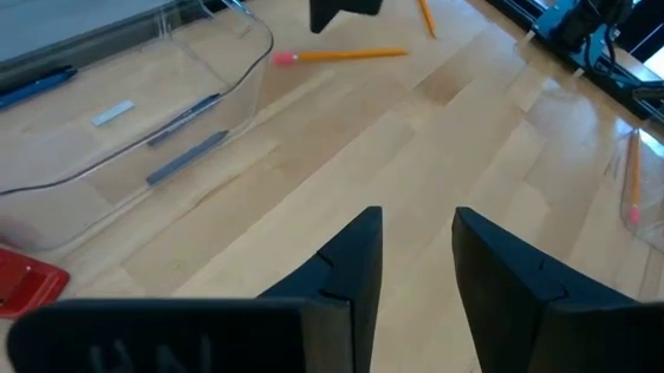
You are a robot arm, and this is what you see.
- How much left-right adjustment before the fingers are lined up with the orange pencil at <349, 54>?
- left: 5.5 cm
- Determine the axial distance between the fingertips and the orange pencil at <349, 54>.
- 43.3 cm
